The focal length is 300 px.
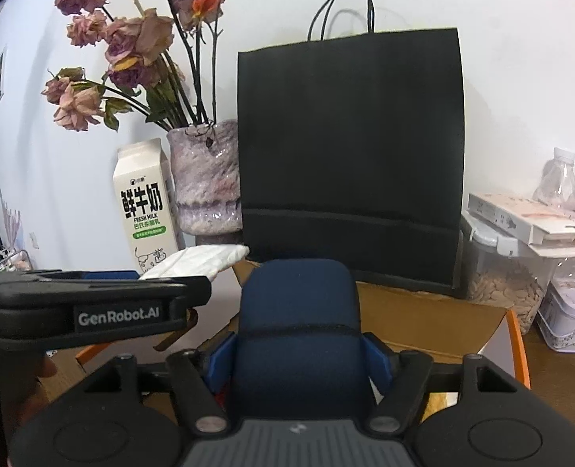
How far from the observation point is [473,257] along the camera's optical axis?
0.26 meters

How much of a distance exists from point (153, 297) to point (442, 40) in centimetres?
29.3

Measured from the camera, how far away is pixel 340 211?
1.025 ft

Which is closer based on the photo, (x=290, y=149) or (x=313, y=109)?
(x=313, y=109)

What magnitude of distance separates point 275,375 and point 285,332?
2.1 cm

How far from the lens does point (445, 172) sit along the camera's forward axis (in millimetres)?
242

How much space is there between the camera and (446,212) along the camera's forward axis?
0.25m

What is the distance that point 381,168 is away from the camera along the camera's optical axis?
0.28m

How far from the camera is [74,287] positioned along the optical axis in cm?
8.4

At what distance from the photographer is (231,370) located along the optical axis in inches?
4.47

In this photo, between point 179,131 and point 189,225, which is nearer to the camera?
point 179,131

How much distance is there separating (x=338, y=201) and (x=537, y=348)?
0.29 metres

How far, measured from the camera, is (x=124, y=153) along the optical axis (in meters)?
0.37

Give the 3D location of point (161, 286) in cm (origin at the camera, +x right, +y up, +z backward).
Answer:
(-5.0, -2.0, -10.8)

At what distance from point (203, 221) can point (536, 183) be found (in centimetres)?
45.5

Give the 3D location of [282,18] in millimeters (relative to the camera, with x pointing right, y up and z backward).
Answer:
(-11, 327, -358)

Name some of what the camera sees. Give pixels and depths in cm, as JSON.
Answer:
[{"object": "navy sock", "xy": [298, 331], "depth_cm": 12.3}, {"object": "cardboard box", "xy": [437, 323], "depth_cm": 24.9}]

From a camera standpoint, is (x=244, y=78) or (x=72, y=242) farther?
(x=72, y=242)
